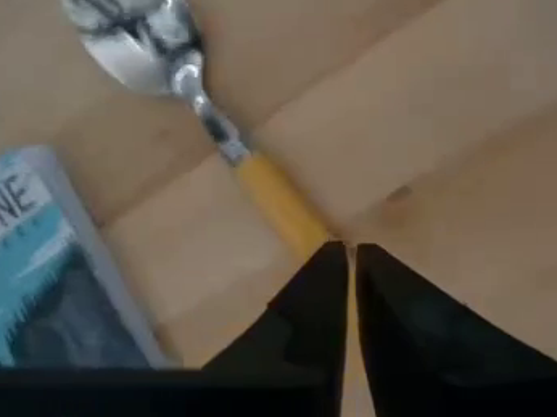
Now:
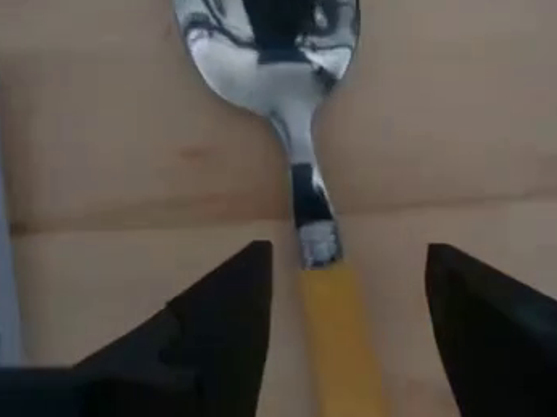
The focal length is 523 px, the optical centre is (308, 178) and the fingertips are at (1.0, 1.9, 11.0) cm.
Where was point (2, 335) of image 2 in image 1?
[108, 283]
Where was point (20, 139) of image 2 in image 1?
[74, 173]
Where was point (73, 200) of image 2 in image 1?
[120, 190]
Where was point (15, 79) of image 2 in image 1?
[58, 143]
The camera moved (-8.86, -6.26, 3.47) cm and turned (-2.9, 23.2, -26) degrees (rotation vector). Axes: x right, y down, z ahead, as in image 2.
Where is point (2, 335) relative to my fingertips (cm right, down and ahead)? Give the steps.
Same point in image 1: (108, 283)
Lens distortion: small
Corrected for the turn = (108, 283) rotated by (2.9, -23.2, 26) degrees = (-221, 99)
Shift in y = 99 - 335 = -236 px
Pixels from centre = 99 - 178 = -79 px
Depth = (focal length × move down - pixels from centre × move ahead) / shift = (523 × (-6.26) - (-79) × 3.47) / (-236) = (-3273.98 - (-274.13)) / (-236) = -2999.85 / (-236) = 12.7 cm
Right of the camera = (x - centre x) × depth / focal length = (2 - 308) × 12.7 / 523 = -7.4 cm
Down from the camera = (y - centre y) × depth / focal length = (335 - 178) × 12.7 / 523 = 3.8 cm
Offset = (right, down, depth) - fingertips = (-7.4, 3.8, 12.7) - (1.0, 1.9, 11.0) = (-8.4, 1.9, 1.7) cm
Would closing now pinch that exact spot? no
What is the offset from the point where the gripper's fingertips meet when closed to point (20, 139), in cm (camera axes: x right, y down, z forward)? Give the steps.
Same point in image 1: (74, 173)
Lens distortion: small
Corrected for the turn = (74, 173) rotated by (2.9, -23.2, 26) degrees = (-206, -55)
Shift in x = -206 - 20 = -226 px
Pixels from centre = -206 - 308 = -514 px
Depth = (focal length × move right - pixels from centre × move ahead) / shift = (523 × (-8.86) - (-514) × 3.47) / (-226) = (-4633.78 - (-1783.58)) / (-226) = -2850.2 / (-226) = 12.6 cm
Right of the camera = (x - centre x) × depth / focal length = (20 - 308) × 12.6 / 523 = -6.9 cm
Down from the camera = (y - centre y) × depth / focal length = (139 - 178) × 12.6 / 523 = -0.9 cm
Offset = (right, down, depth) - fingertips = (-6.9, -0.9, 12.6) - (1.0, 1.9, 11.0) = (-7.9, -2.8, 1.6) cm
Would closing now pinch that exact spot? no
